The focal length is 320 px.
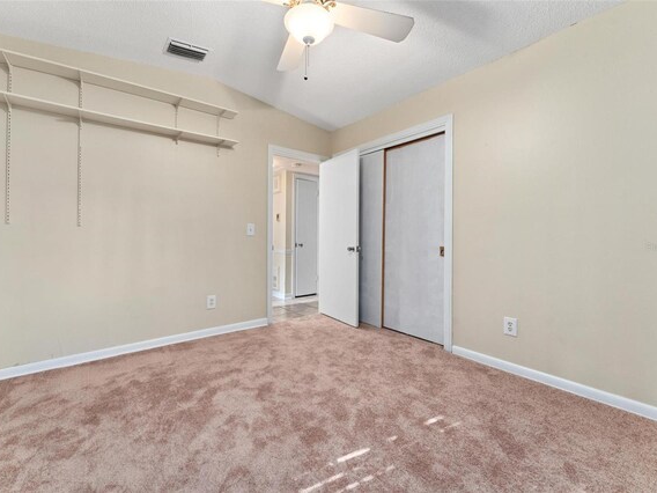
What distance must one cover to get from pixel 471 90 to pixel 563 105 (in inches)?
28.1

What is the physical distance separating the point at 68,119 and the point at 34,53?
0.48 metres

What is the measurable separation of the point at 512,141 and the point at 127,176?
3.07m

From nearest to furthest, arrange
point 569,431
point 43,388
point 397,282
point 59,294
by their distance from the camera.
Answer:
1. point 569,431
2. point 43,388
3. point 59,294
4. point 397,282

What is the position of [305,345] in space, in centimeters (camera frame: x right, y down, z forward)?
(-21, 91, 291)

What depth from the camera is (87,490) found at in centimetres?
119

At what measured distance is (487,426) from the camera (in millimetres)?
1675

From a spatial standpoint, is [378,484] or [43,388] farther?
[43,388]

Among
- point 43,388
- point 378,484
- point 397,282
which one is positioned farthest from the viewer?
point 397,282

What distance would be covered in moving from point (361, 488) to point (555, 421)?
3.89ft

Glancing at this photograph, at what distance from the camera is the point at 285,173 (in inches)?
205

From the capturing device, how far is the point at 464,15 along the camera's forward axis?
6.65 ft

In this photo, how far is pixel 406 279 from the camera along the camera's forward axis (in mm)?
3239

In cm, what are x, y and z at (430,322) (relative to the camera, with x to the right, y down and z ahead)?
(95, 71, 301)

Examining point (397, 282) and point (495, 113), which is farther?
point (397, 282)

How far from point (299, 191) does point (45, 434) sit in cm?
436

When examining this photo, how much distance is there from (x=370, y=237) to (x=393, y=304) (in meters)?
0.79

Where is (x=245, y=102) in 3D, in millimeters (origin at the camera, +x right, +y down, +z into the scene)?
(-873, -1511, 3289)

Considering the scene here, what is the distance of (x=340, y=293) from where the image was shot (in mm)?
3734

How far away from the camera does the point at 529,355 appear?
2.28m

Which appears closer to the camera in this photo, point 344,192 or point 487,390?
point 487,390

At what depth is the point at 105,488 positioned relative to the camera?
1.20 metres

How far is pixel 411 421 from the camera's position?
171cm
